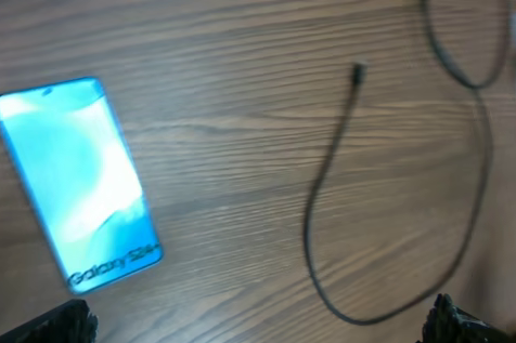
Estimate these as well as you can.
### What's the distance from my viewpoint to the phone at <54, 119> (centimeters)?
Approximately 25.8 centimeters.

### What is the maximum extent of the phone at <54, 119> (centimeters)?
Approximately 15.4 centimeters.

